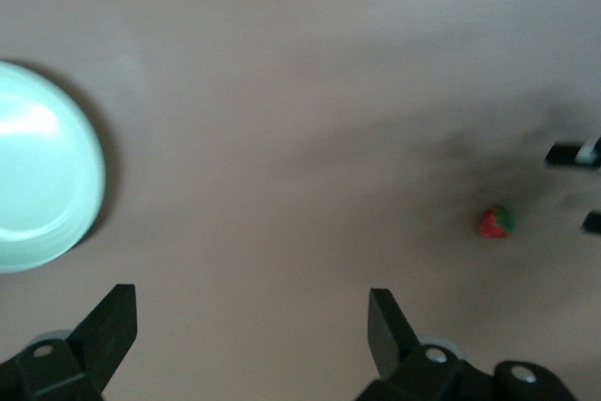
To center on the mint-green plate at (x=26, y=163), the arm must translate left.
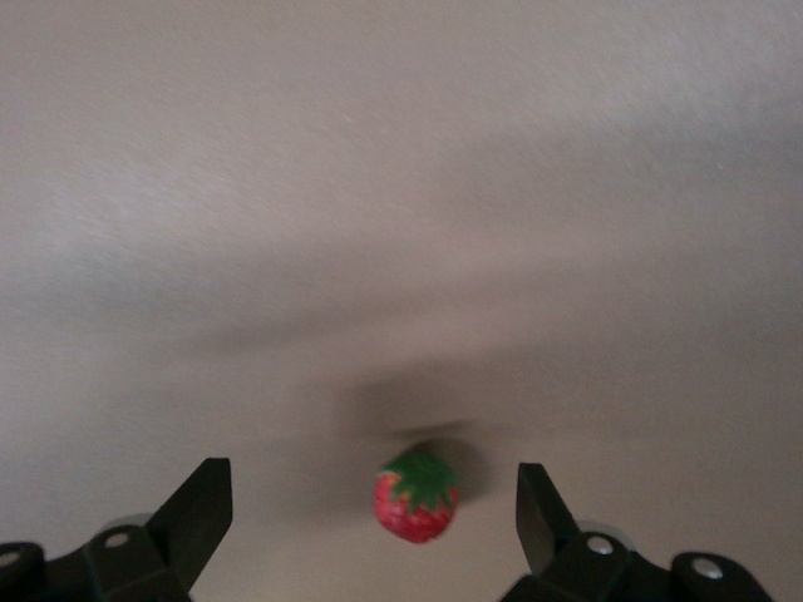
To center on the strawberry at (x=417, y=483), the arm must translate right.
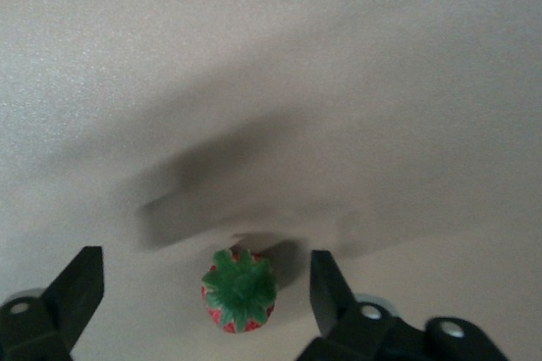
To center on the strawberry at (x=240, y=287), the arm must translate right.
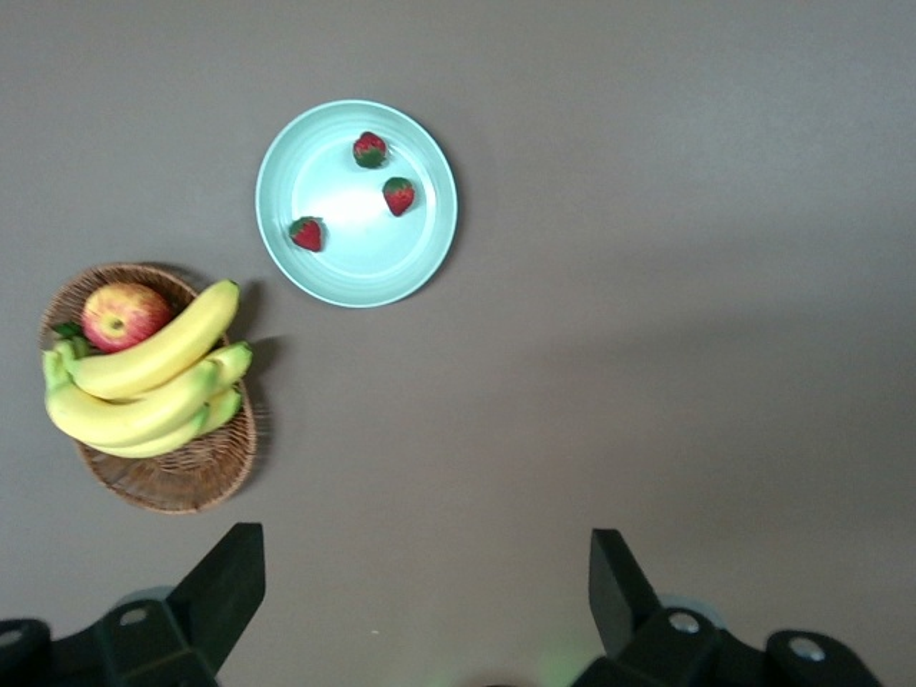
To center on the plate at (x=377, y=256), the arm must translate left.
